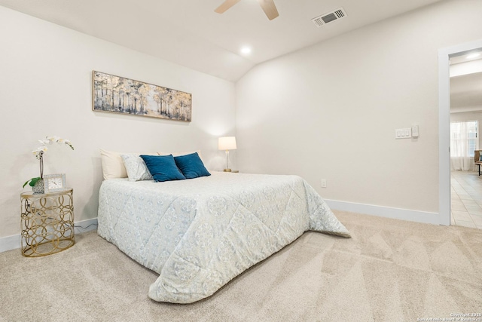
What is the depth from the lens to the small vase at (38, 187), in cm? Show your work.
Edges: (40, 178), (40, 194)
True span parallel to the image plane ≈ 14.3 cm
Span in the image = 194 − 178 = 16 px
Focal length ≈ 230 px
Depth = focal length × true span / span in the image = 230 × 14.3 / 16 = 205.6 cm
